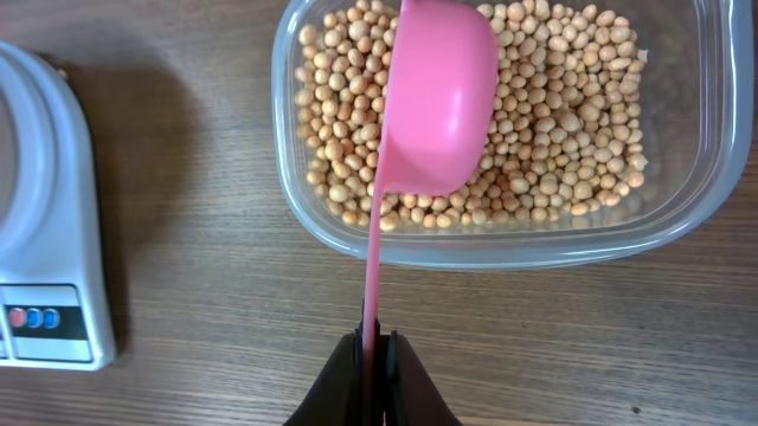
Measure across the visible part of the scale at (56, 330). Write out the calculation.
Real span ≈ 19.5 cm
Edges: (57, 72), (57, 368)
Apparent span = 368 - 72 = 296 px
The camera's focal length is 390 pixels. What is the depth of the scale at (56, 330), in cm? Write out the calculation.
Distance from the camera = focal length × real span / apparent span = 390 × 19.5 / 296 = 25.7 cm
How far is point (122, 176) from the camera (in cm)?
25.4
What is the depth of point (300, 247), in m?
0.23
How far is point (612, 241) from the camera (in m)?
0.13
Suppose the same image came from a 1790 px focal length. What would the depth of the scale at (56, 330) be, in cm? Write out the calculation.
Distance from the camera = focal length × real span / apparent span = 1790 × 19.5 / 296 = 117.9 cm
